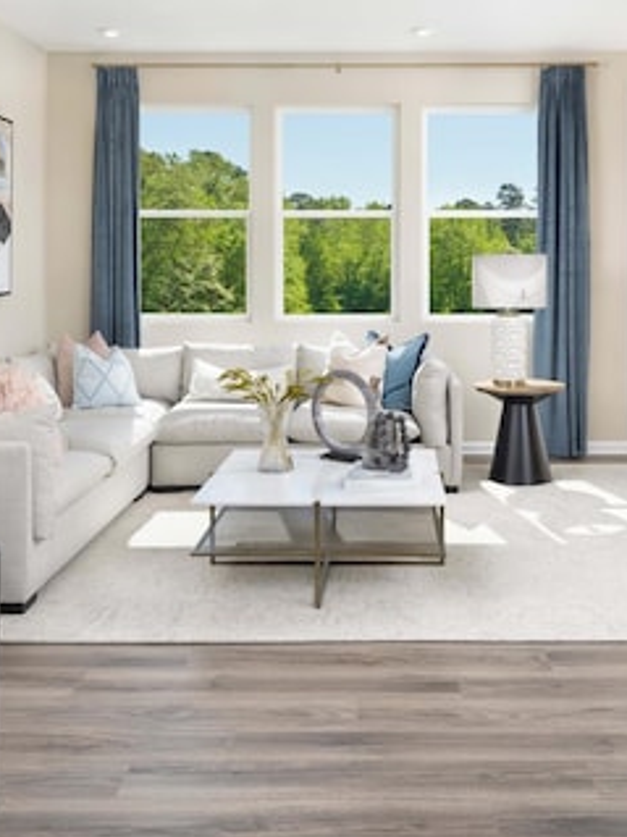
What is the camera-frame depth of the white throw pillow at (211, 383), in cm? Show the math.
Opposite edges: (183, 399), (237, 399)
Physical size across the view ≈ 32.4 cm
Apparent size = 237 - 183 = 54 px
Focal length ≈ 1150 px
Distance = focal length * physical size / apparent size = 1150 * 32.4 / 54 = 690.0 cm
